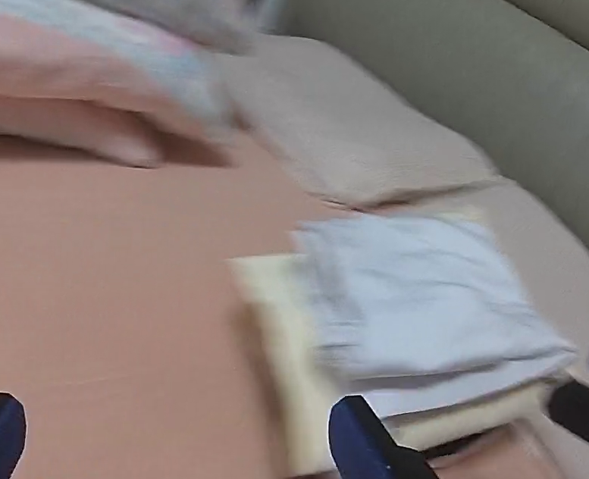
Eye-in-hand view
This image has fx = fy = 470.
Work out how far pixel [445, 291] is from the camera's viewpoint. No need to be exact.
30 cm
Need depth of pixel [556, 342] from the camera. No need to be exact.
30 cm
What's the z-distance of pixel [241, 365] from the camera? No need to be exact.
36 cm
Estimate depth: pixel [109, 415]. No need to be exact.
28 cm
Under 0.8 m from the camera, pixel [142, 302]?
yes
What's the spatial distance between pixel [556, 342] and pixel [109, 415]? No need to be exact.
32 cm
